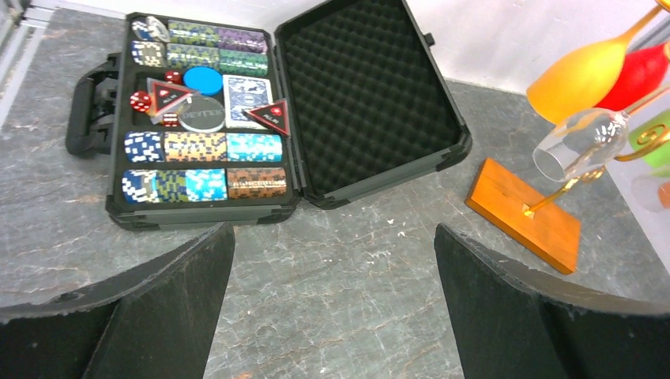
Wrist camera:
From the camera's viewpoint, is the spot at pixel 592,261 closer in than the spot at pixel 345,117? No
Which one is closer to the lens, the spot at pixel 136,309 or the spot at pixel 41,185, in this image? The spot at pixel 136,309 is nearer.
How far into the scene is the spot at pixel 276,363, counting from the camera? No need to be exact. That's 37 cm.
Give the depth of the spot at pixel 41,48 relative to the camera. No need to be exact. I'd estimate 48 cm.
